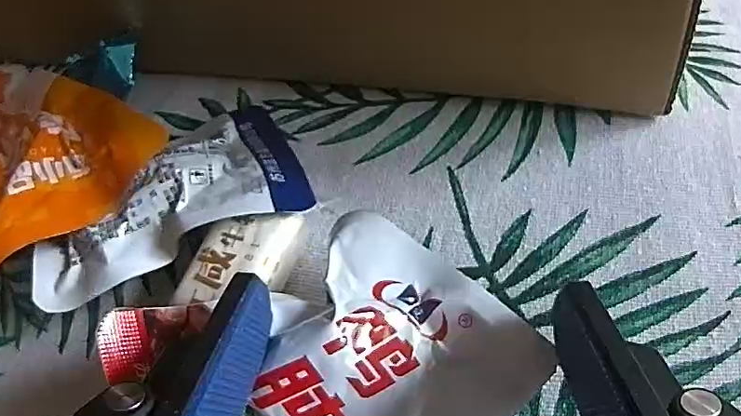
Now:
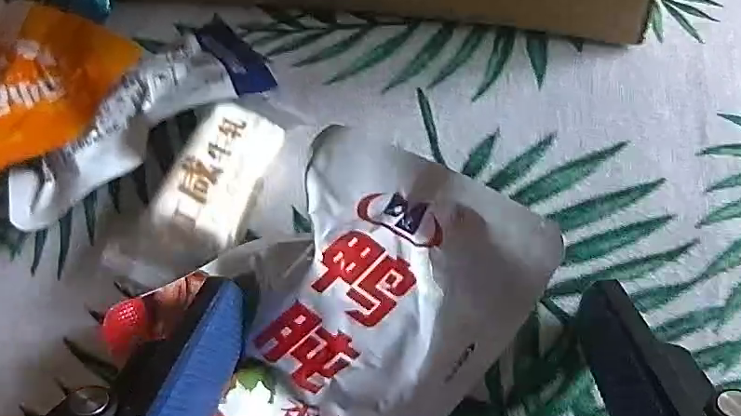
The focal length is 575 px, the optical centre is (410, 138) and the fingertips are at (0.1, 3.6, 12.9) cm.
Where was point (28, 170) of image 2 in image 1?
[53, 249]
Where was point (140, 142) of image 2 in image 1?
[171, 243]
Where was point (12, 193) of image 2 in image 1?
[36, 270]
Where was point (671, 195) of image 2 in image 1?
[703, 269]
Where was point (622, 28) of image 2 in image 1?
[651, 99]
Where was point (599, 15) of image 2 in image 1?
[628, 86]
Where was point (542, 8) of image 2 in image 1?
[570, 81]
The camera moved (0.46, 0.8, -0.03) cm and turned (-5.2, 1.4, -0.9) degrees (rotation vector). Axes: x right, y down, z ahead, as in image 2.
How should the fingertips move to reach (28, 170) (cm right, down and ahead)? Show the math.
Same point in image 1: (53, 249)
Lens distortion: too large to triangulate
Depth by eye ~ 12.9 cm
Right of the camera ~ -10.2 cm
Down from the camera ~ 0.9 cm
From the fingertips = (right, down, depth) - fingertips = (-10.2, 0.9, 12.9) - (0.1, 3.6, 12.9) = (-10.3, -2.7, 0.0) cm
Between the fingers? no
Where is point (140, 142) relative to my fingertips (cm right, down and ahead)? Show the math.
Same point in image 1: (171, 243)
Lens distortion: too large to triangulate
Depth by eye ~ 14.2 cm
Right of the camera ~ -7.3 cm
Down from the camera ~ 0.1 cm
From the fingertips = (right, down, depth) - fingertips = (-7.3, 0.1, 14.2) - (0.1, 3.6, 12.9) = (-7.4, -3.5, 1.3) cm
Between the fingers? no
